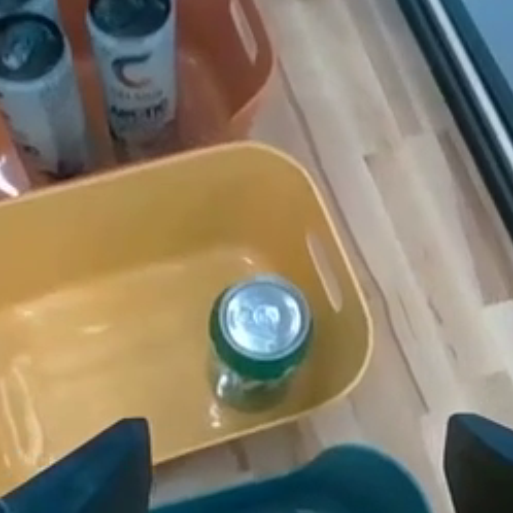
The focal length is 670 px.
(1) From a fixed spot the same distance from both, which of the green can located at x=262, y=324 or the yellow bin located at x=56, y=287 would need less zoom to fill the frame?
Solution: the yellow bin
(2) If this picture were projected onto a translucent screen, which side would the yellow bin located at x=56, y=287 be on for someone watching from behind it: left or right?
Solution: right
